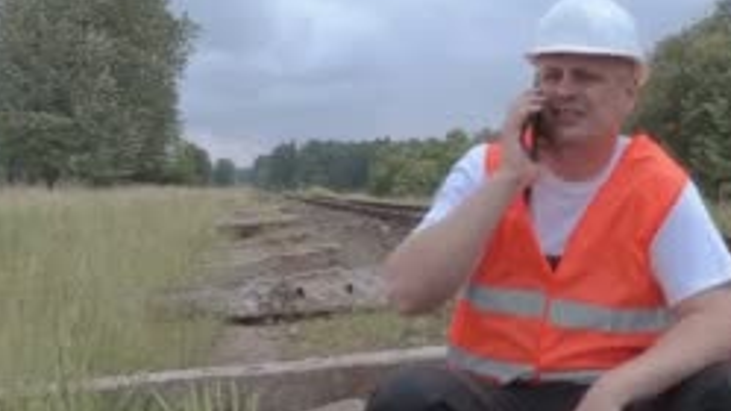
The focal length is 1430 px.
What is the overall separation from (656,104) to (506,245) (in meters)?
35.8

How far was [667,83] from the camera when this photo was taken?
37605 millimetres

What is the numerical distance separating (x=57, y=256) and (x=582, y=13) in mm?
7991

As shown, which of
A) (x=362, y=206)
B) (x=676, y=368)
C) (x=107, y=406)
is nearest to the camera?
(x=676, y=368)

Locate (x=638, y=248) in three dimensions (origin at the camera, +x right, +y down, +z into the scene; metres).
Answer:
(0.64, 0.10, 3.30)

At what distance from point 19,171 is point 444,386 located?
4453cm

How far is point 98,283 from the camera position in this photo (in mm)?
8767

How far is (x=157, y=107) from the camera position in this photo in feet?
160

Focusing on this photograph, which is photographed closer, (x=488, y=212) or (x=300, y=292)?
(x=488, y=212)

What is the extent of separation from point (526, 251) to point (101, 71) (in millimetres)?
44493

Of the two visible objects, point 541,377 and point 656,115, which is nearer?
point 541,377

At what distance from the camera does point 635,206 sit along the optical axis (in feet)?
10.8

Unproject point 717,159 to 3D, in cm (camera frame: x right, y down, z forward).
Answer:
(846, -112, 3393)

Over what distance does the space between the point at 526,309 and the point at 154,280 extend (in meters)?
7.37

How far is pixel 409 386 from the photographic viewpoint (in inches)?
128

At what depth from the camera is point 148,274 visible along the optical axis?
10.8 metres

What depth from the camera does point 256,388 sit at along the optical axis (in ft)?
17.4

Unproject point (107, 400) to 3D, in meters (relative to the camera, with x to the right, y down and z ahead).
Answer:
(-0.92, 0.70, 5.27)

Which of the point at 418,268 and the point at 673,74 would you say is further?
the point at 673,74

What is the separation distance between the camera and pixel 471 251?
3219 millimetres

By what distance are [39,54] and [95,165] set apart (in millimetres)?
3857

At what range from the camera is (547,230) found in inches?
134

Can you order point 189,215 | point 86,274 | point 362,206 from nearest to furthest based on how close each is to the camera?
point 86,274 → point 189,215 → point 362,206
